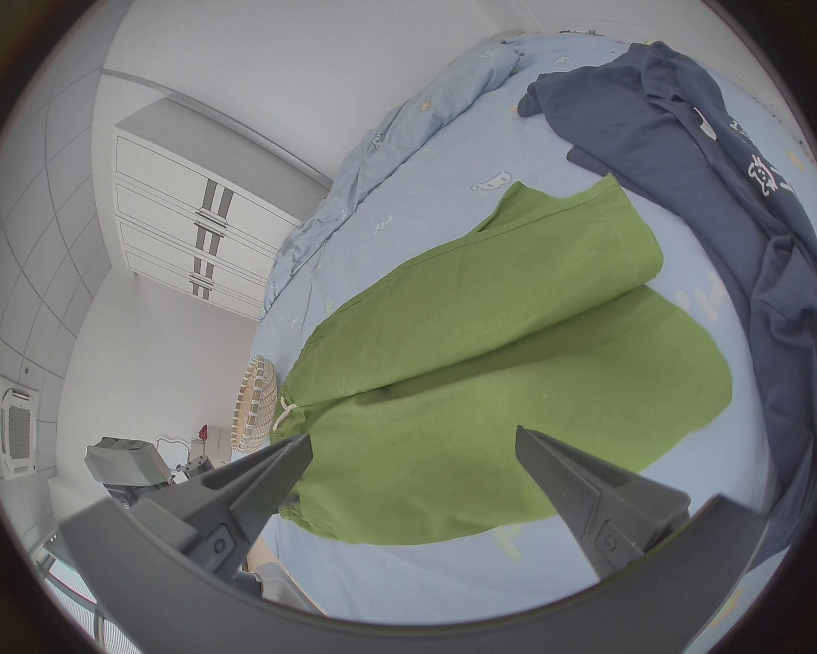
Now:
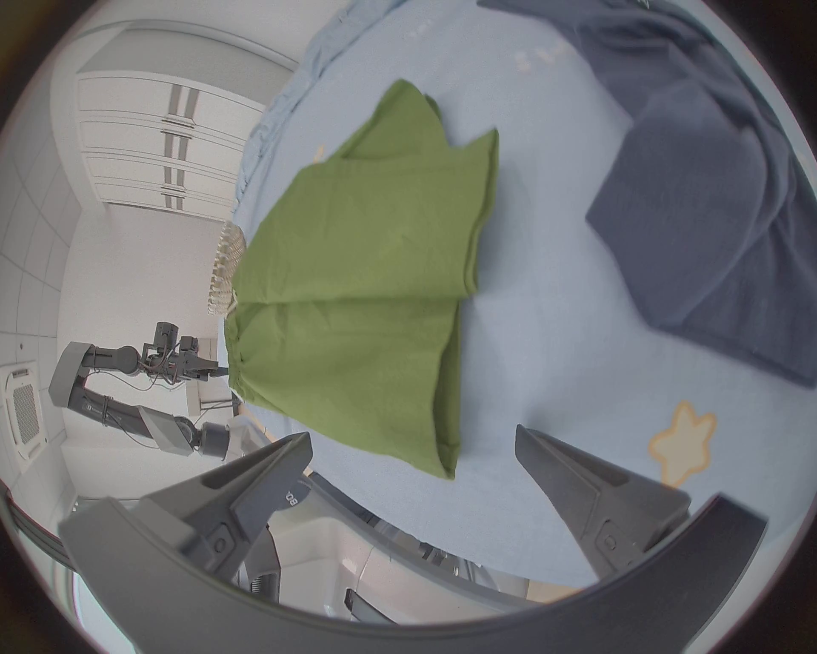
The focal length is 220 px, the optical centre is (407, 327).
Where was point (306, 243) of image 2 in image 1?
[397, 495]
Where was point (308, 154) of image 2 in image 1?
hidden
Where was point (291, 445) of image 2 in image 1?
on the gripper
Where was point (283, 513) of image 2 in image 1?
out of view
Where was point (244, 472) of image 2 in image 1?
on the gripper
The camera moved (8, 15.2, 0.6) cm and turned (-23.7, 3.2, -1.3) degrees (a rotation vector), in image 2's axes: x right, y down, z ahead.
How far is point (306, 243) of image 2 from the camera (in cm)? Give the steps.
Same point in image 1: (397, 495)
Lens distortion: too large to triangulate
Depth by eye ~ 20.2 cm
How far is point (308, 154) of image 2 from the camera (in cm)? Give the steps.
Same point in image 1: hidden, so can't triangulate
Depth by eye ~ 28.9 cm
